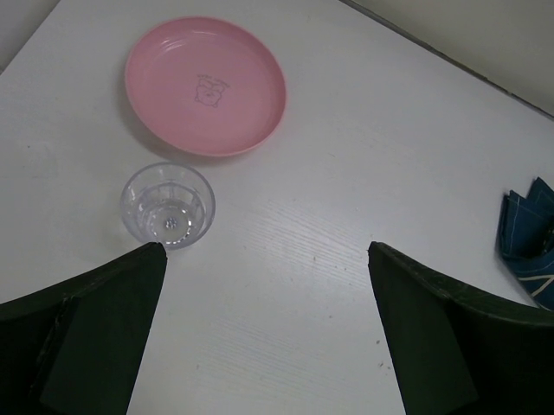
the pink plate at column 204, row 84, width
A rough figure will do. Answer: roughly 0.20 meters
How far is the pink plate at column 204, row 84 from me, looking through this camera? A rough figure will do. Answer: roughly 0.44 meters
